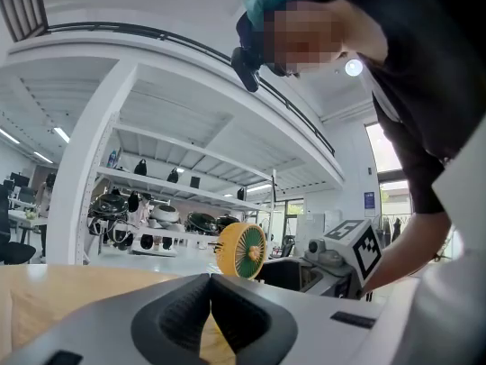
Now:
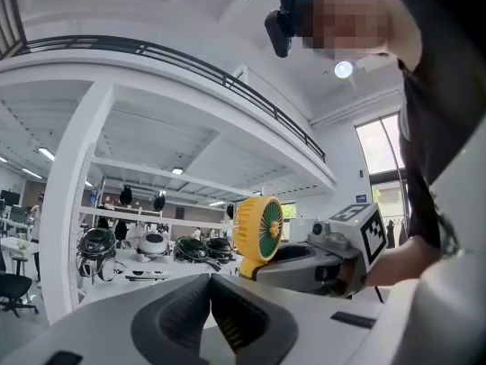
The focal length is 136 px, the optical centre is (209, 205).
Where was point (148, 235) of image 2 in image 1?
[161, 205]
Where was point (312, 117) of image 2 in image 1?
[323, 114]
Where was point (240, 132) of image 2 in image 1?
[254, 116]
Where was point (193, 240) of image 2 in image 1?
[204, 214]
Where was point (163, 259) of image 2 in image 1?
[175, 227]
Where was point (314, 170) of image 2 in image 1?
[324, 164]
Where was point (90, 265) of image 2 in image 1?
[101, 224]
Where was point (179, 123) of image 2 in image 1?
[195, 107]
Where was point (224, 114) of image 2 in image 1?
[239, 98]
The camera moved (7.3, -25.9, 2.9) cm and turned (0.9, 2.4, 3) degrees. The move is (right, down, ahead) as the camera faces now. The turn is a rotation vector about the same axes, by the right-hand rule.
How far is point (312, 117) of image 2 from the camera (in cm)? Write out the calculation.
In image 1: (323, 114)
Lens distortion: too large to triangulate
Depth by eye ≈ 341.9 cm
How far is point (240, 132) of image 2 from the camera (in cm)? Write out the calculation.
In image 1: (254, 116)
Lens distortion: too large to triangulate
Depth by eye ≈ 160.8 cm
